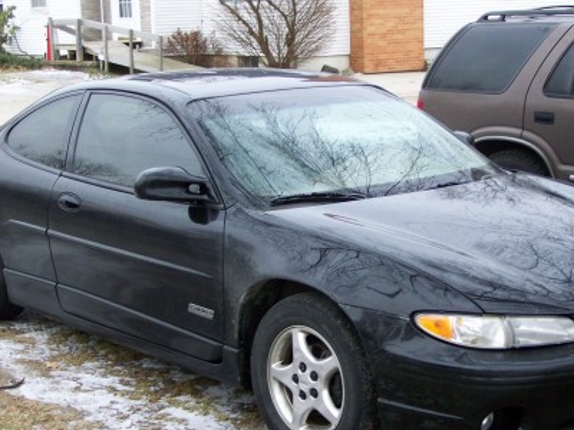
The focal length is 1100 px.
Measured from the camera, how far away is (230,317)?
482 centimetres

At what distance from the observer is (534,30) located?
8337 mm

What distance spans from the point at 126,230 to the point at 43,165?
101 centimetres

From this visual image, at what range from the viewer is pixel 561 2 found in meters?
27.9

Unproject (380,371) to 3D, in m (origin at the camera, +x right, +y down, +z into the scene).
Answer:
(0.36, 0.60, 4.17)

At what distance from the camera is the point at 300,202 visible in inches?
193

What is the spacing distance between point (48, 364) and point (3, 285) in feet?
2.46

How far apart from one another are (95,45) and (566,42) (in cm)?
2025

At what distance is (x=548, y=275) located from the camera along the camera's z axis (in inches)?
168

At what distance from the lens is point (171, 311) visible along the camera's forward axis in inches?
202

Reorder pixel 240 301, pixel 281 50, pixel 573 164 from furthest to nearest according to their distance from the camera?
pixel 281 50
pixel 573 164
pixel 240 301

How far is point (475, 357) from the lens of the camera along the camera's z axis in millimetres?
3999

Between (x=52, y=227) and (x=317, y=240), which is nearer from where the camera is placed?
(x=317, y=240)

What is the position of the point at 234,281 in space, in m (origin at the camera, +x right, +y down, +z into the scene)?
(-0.23, 0.29, 4.78)

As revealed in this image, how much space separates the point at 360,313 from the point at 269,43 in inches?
780

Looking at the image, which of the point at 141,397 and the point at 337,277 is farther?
the point at 141,397

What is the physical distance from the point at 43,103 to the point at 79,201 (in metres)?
0.99

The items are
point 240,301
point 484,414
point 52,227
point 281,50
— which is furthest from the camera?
point 281,50

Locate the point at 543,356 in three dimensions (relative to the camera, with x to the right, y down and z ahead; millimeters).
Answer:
(938, 518, 4010)

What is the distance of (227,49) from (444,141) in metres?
19.5

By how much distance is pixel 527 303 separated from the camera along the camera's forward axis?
13.4 ft

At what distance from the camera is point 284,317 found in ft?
14.8
